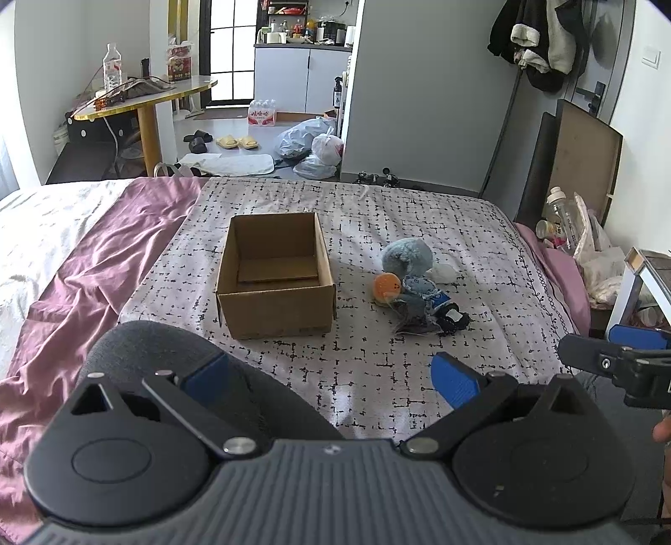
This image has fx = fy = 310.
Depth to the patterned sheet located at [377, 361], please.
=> 17.0in
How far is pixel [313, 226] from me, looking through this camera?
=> 21.1in
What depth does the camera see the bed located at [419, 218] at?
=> 28.6in
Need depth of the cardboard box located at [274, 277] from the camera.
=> 20.7in
